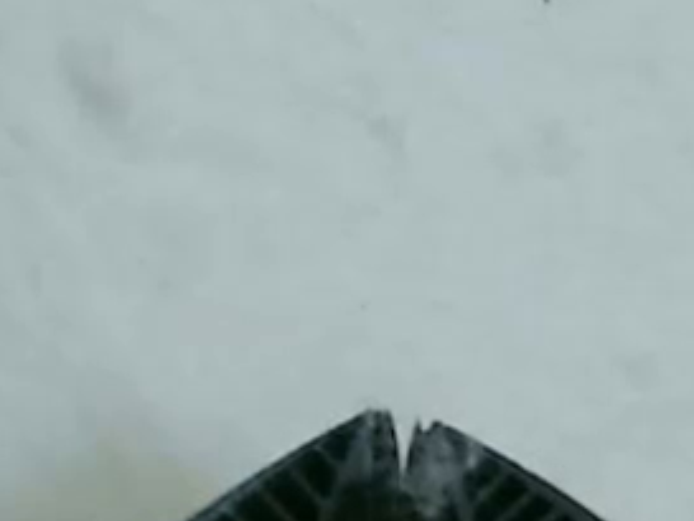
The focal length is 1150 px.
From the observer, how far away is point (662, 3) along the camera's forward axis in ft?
0.565

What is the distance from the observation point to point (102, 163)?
15.6cm

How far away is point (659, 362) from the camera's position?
0.158 meters

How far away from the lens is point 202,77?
6.33 inches

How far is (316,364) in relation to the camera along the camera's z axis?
0.152 meters

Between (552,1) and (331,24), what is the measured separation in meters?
0.033

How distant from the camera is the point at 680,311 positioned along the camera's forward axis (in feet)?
0.526

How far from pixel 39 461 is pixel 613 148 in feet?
0.292

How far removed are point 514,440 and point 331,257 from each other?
3.5cm

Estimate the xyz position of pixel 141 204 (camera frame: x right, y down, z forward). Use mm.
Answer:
(-27, -7, 155)

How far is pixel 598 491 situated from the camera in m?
0.153

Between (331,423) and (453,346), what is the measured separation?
20mm

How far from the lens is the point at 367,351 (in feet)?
0.504

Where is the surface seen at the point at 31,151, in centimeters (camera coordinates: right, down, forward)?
(-4.1, -1.4, 15.6)

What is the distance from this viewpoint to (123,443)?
14.7 cm

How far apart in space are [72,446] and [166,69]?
0.170 ft

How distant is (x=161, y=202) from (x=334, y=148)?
24 mm

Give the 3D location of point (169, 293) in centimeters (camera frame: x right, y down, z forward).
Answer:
(-2.3, 0.4, 15.3)
